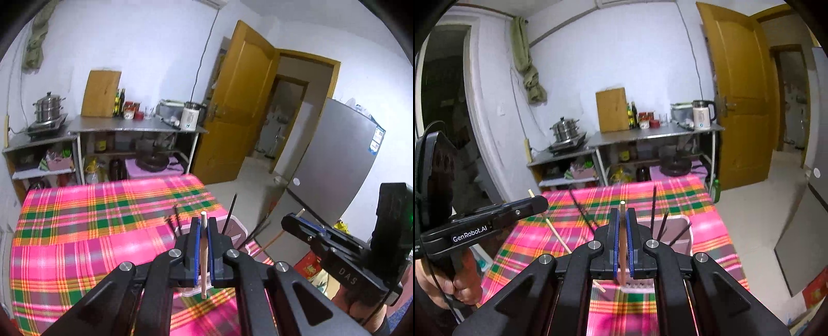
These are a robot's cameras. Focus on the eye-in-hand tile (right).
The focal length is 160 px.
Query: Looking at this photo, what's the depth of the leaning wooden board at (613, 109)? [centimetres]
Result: It's 153.6 cm away.
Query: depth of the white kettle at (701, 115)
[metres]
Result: Close to 1.090 m.
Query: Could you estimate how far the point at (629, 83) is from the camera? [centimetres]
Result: Around 144.7 cm.
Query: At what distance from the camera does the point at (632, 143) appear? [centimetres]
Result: It's about 161.2 cm away.
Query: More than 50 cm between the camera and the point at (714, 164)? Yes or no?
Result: yes
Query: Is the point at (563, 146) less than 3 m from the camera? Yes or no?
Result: yes
